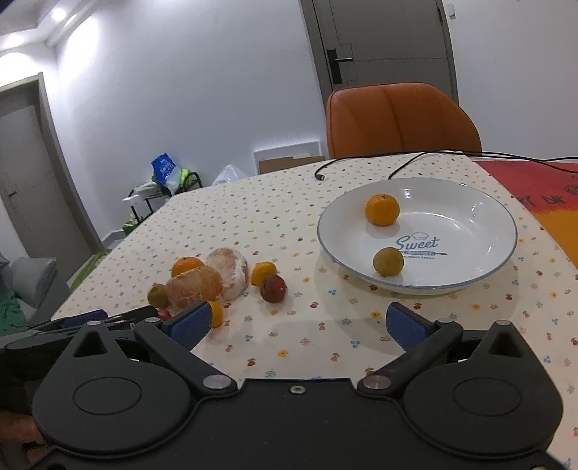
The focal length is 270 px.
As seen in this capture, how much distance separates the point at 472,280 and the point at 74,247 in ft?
10.131

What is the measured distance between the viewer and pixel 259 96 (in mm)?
1608

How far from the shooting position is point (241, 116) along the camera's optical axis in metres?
1.696

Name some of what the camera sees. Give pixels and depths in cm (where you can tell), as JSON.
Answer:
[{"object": "white plate", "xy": [472, 212], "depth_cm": 26.2}, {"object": "greenish fruit", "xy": [388, 261], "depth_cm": 22.6}, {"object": "red-orange mat", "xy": [538, 180]}, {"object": "orange chair", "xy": [399, 122], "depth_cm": 67.3}, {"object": "dark plum", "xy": [273, 288], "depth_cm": 24.2}]

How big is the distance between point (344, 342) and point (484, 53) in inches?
59.18

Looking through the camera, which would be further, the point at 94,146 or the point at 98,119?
the point at 94,146

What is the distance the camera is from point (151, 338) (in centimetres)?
7.3

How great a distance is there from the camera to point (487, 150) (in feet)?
3.729

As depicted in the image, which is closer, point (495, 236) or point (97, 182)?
point (495, 236)

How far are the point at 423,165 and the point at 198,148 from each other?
5.744 ft

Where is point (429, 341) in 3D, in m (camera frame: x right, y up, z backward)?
(0.043, -0.033, -0.071)

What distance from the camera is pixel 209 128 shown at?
5.801 feet

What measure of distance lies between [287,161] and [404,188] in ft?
4.953

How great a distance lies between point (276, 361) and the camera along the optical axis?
0.192m

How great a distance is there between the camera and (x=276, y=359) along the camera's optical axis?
19.4 cm

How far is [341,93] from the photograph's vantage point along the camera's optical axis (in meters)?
0.638

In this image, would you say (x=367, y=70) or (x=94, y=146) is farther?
(x=94, y=146)

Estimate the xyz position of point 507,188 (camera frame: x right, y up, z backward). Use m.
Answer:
(0.353, 0.077, -0.331)
